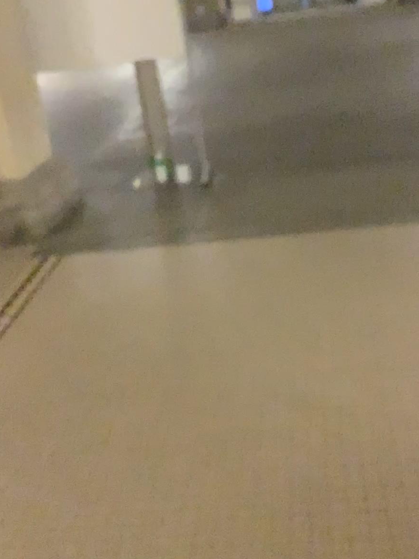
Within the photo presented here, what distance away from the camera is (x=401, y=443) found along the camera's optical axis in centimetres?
197

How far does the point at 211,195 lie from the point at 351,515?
8.77 ft

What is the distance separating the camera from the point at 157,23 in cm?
445

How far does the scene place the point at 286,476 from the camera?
1.92 m

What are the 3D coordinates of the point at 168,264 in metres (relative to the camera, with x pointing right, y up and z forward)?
(-0.18, 0.06, 3.32)

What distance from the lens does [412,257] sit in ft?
9.98

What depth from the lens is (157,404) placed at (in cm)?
231

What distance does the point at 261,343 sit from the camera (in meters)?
2.56

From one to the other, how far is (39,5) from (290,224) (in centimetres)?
210

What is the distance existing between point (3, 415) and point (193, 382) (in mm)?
579

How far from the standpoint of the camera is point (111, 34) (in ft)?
14.7

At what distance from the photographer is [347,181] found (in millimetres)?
4151

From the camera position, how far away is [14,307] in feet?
10.3

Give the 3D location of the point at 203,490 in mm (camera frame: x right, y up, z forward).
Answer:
(-12, -516, 1921)

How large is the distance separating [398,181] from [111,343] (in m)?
2.02

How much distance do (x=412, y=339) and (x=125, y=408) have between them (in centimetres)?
92

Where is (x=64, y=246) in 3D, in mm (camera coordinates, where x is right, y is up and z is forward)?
(-705, 162, 3800)
